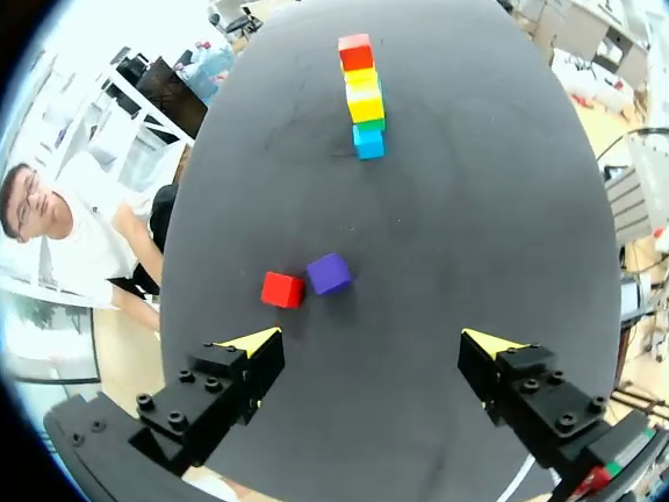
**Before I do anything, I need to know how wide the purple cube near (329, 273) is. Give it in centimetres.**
4

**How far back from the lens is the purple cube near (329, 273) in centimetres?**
22

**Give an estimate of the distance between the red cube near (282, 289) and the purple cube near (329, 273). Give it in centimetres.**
5

